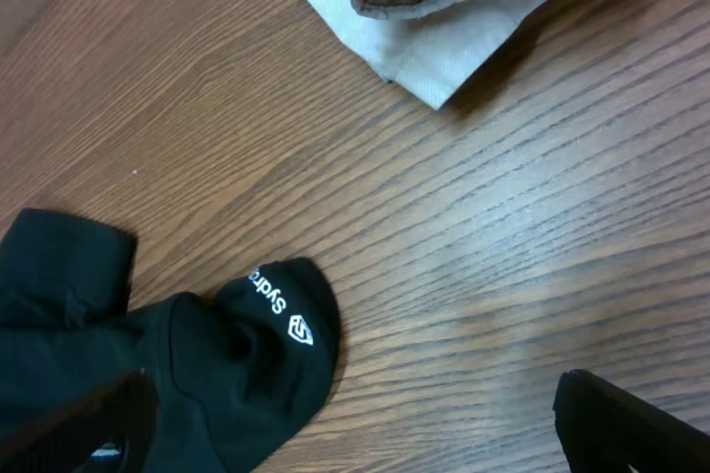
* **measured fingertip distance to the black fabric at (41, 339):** 12.7 in
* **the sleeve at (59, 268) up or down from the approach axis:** down
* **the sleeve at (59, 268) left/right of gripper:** left
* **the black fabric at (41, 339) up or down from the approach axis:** down
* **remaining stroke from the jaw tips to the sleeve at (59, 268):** 8.8 in
